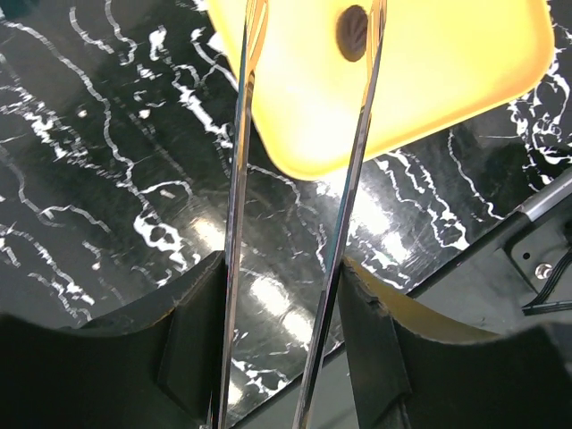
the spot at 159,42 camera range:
26.0 centimeters
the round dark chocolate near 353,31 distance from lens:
24.4 centimeters
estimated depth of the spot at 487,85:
26.4 centimeters
